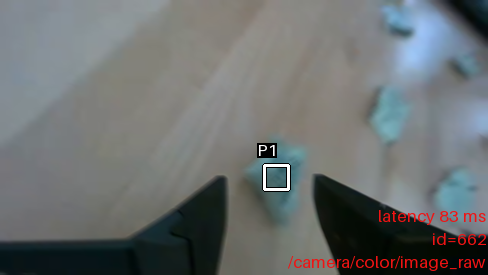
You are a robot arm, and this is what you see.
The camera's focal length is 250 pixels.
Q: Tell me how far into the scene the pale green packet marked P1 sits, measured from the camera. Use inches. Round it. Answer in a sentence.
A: That's 5 inches.
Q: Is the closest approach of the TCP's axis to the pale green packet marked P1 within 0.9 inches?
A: Yes
